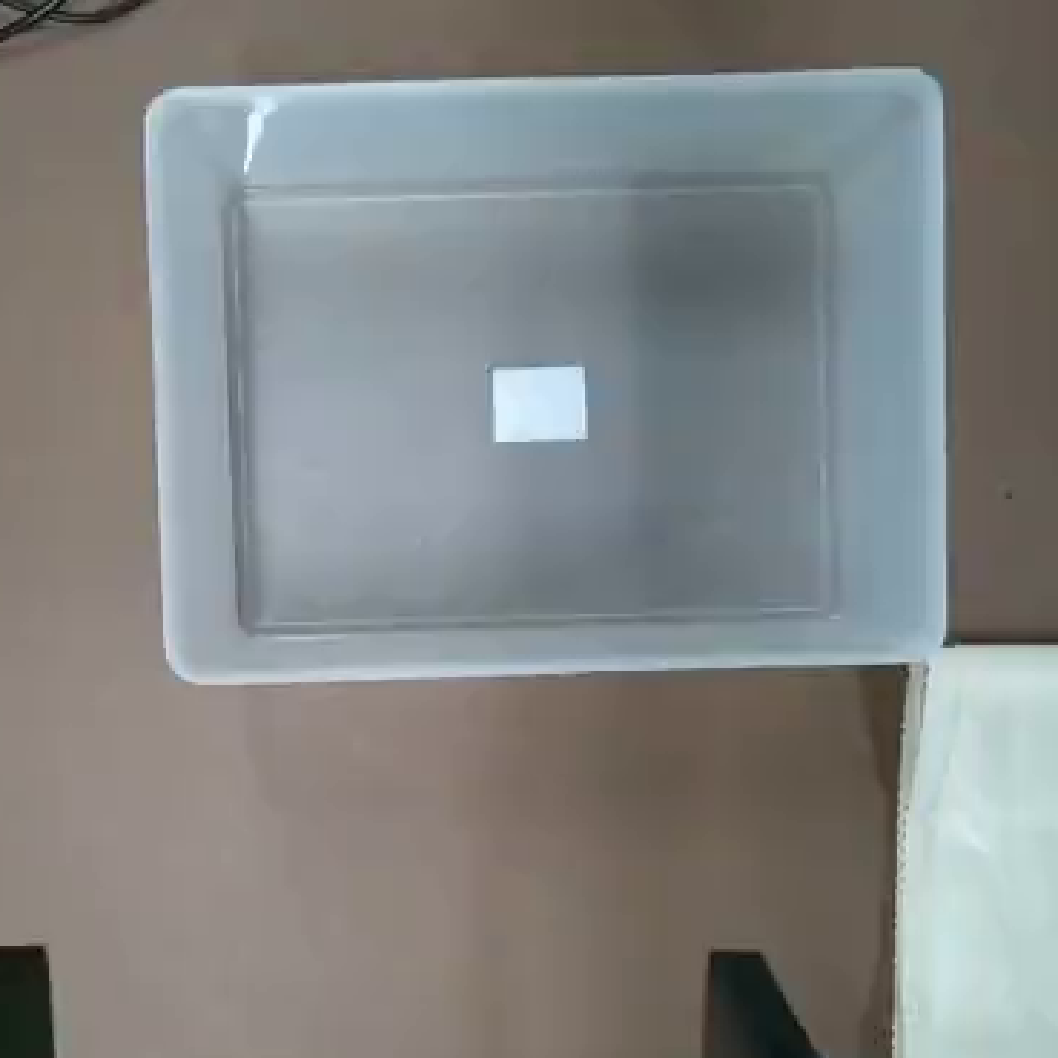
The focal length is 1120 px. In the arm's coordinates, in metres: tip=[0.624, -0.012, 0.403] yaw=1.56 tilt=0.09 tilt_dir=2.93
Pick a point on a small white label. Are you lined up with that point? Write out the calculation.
Small white label: pixel (537, 402)
Where the gripper would land: (425, 680)
Error right in the picture ~ 0.056 m
Error up in the picture ~ 0.139 m
Picture right, in the arm's axes = (cos(yaw), sin(yaw)) = (cos(1.56), sin(1.56)) = (0.011, 1.000)
Picture up, in the arm's axes = (-sin(yaw), cos(yaw)) = (-1.000, 0.011)
Move = error right * picture right + error up * picture up = 0.056 * (0.011, 1.000) + 0.139 * (-1.000, 0.011) = (-0.138, 0.058) m
Goal = tip + move = (0.624, -0.012) + (-0.138, 0.058) = (0.486, 0.046) m
Distance to move = sqrt((-0.138)**2 + 0.058**2) = 0.150 m
Lined up (within 0.02 m)? 0.150 >= 0.02, so no
